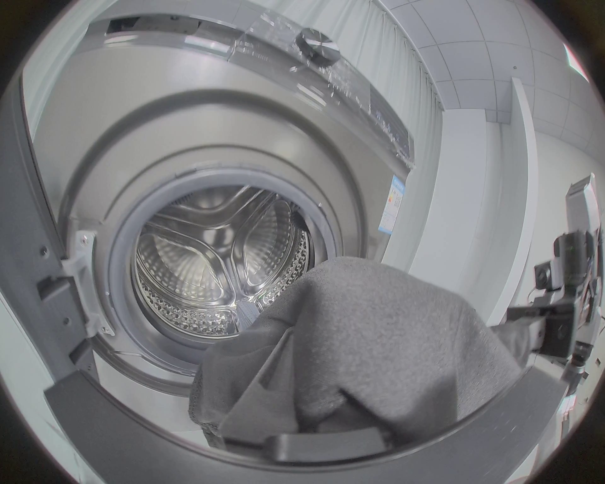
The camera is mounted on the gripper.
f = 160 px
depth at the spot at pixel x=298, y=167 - 19 centimeters
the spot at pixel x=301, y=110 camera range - 15 centimeters
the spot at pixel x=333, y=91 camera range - 16 centimeters
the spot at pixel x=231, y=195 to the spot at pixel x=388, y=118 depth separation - 19 centimeters
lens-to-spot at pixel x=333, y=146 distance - 19 centimeters
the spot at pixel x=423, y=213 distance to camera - 182 centimeters
